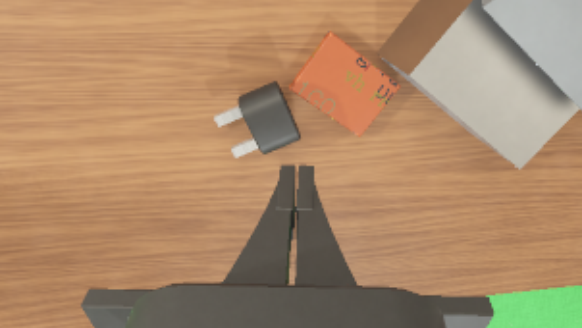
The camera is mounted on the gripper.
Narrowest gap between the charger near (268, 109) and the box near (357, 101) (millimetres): 5 mm
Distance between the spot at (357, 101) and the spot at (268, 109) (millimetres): 58 mm
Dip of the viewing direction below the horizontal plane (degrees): 63°
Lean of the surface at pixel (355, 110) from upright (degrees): 90°
